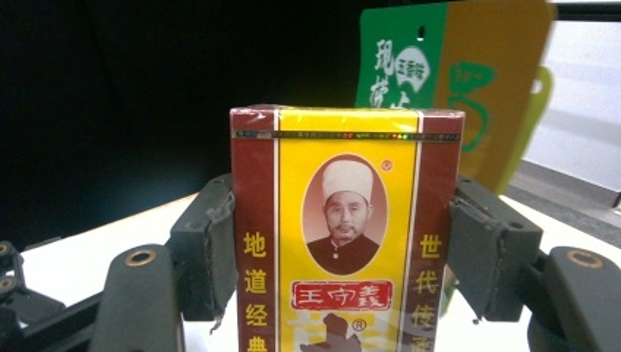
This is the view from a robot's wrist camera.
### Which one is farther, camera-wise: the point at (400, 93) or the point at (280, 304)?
point at (400, 93)

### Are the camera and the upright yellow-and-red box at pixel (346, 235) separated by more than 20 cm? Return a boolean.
False

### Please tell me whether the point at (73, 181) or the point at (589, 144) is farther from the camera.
point at (589, 144)

